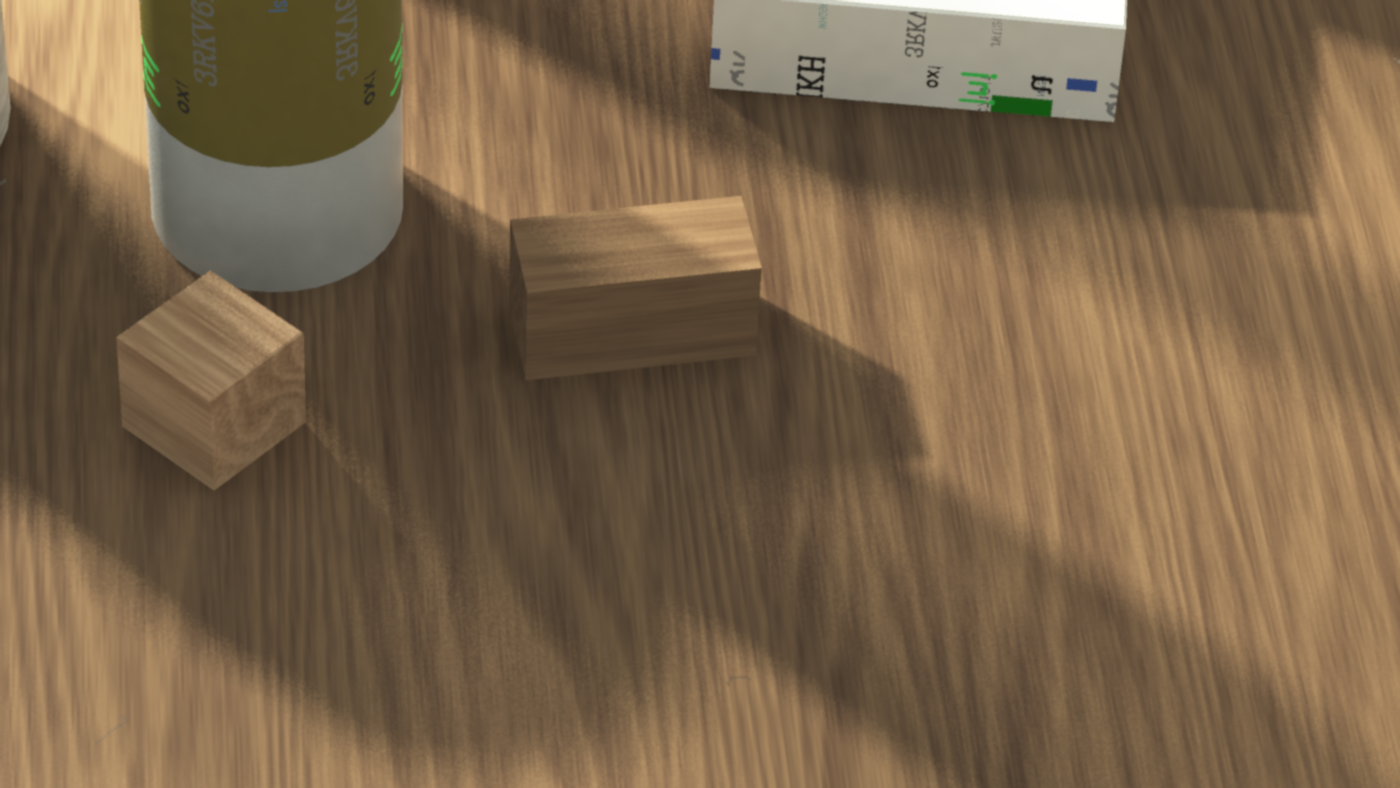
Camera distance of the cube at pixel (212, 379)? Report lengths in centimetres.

113.4

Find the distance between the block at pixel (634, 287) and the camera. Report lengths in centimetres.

116.4

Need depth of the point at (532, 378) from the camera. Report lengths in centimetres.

117.9

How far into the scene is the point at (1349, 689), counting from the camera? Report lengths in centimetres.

112.1

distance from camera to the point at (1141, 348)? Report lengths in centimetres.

119.4

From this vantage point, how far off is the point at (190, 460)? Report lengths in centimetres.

115.0

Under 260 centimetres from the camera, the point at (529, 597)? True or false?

True

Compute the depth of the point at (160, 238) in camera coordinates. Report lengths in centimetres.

120.7

